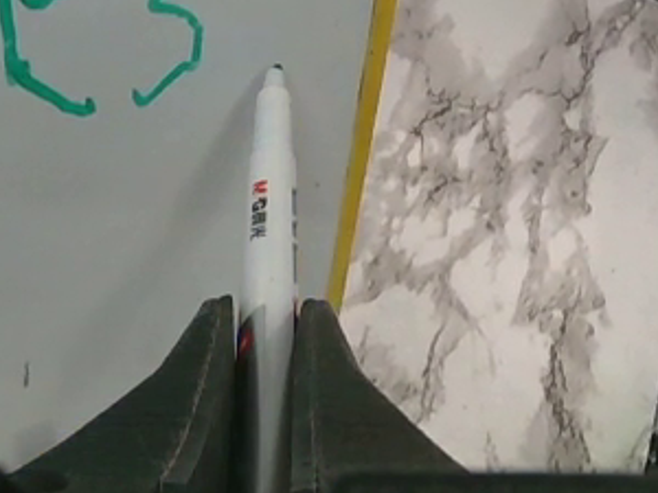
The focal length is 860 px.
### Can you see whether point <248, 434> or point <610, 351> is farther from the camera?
point <610, 351>

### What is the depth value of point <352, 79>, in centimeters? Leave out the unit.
22.0

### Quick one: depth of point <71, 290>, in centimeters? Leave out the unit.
22.1

